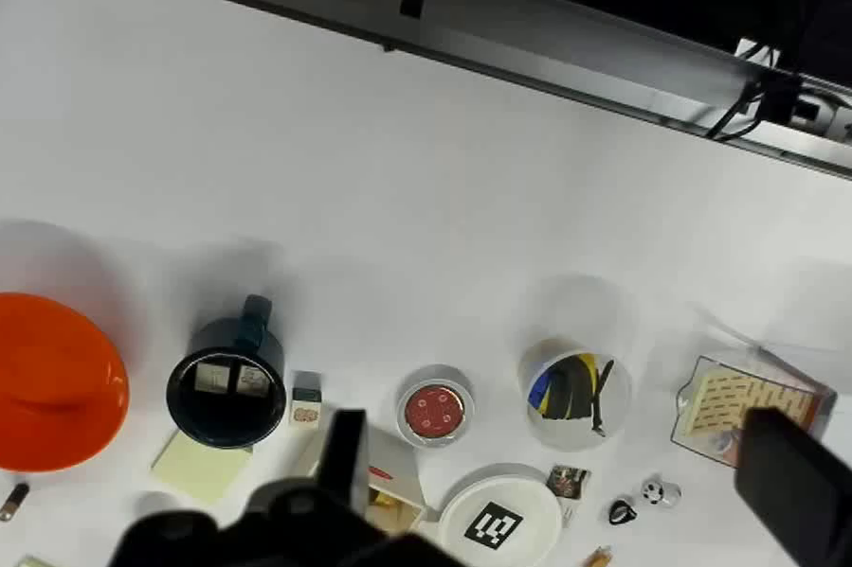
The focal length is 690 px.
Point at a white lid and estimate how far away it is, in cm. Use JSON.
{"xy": [501, 517], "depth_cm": 83.1}
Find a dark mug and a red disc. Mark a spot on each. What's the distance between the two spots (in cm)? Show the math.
Dark mug: at (224, 384), depth ≈ 67.5 cm
Red disc: at (434, 416), depth ≈ 75.8 cm
Difference across the image ≈ 20.9 cm
Depth difference = 75.8 - 67.5 = 8.3 cm
Straight-line distance = √(difference across the image² + depth difference²) = √(20.9² + 8.3²) = 22.5 cm
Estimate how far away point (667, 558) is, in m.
0.903
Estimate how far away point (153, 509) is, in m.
0.762
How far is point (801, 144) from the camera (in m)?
0.725
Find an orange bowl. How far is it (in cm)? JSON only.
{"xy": [22, 382], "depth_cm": 66.9}
